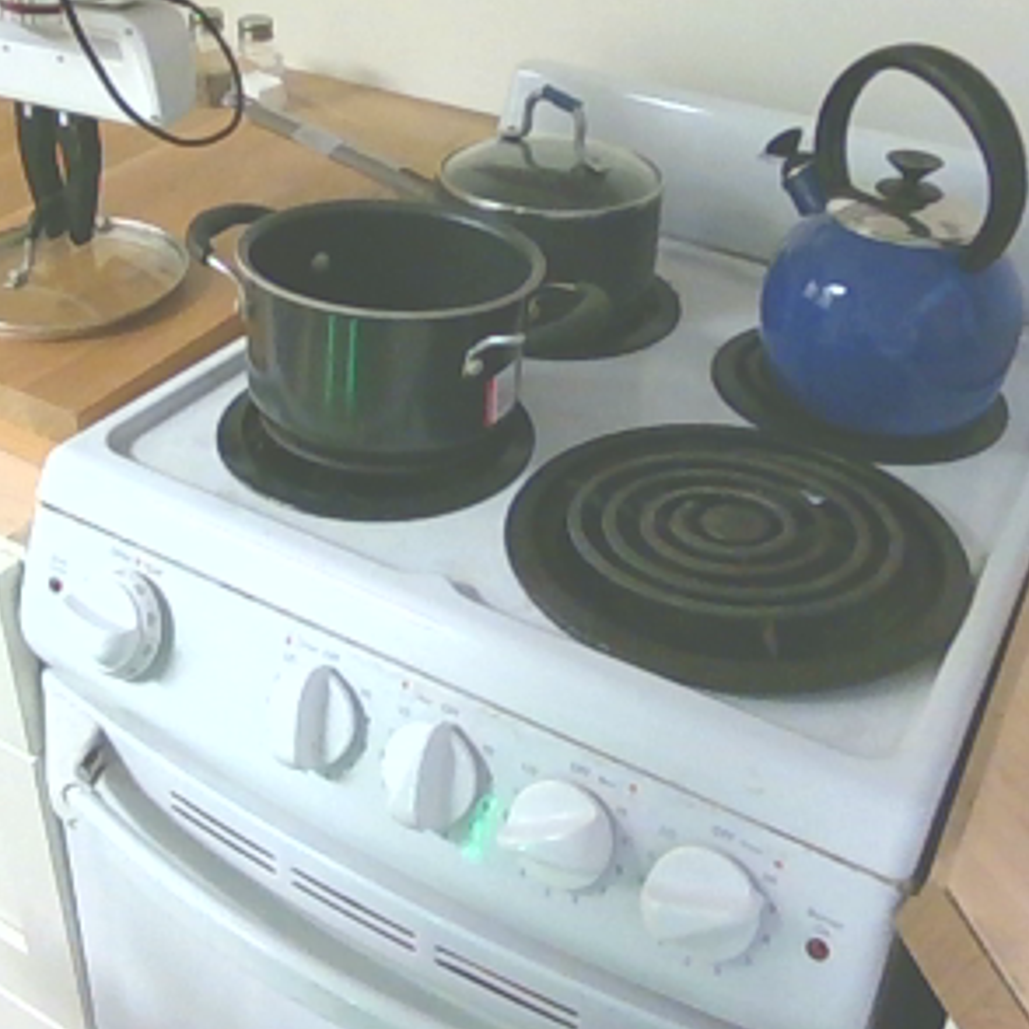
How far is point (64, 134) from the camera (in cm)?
90.4
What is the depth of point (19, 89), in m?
0.90
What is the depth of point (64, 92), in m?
0.88
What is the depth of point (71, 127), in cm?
89.9
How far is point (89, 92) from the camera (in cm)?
87.1
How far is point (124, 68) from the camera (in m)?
0.85
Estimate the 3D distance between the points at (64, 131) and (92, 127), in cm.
1.8
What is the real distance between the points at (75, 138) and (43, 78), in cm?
4.2
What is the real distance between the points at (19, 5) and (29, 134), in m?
0.10
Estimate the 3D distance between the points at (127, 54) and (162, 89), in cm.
2.9
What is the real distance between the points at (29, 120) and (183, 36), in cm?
13.1
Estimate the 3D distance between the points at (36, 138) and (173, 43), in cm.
13.2
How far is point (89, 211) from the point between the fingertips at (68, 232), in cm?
2.2
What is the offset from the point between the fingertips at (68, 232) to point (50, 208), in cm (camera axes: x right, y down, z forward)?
-0.8, -1.6, -1.5
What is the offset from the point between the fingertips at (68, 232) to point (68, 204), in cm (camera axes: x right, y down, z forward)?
0.7, -1.7, -2.5
